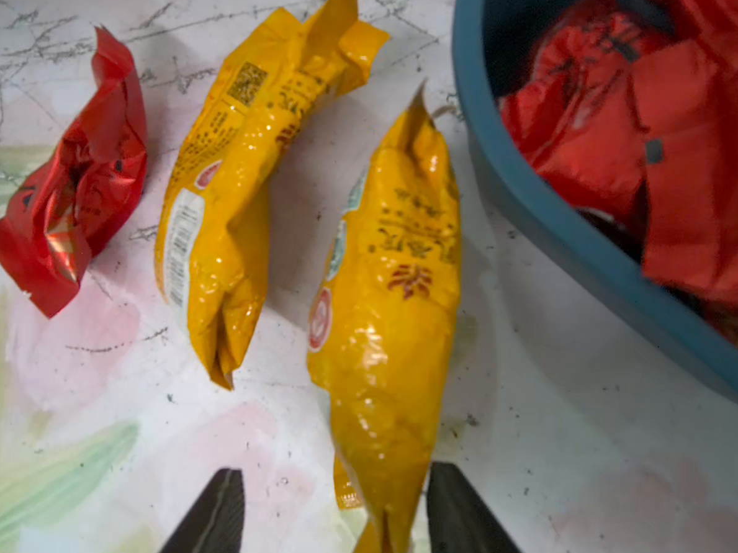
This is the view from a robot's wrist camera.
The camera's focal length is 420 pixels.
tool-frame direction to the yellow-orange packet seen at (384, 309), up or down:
up
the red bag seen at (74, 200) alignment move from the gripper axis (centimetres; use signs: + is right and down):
(-9, -4)
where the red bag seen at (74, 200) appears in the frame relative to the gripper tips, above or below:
above
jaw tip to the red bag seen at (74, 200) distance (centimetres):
13
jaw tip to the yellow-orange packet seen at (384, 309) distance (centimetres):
4
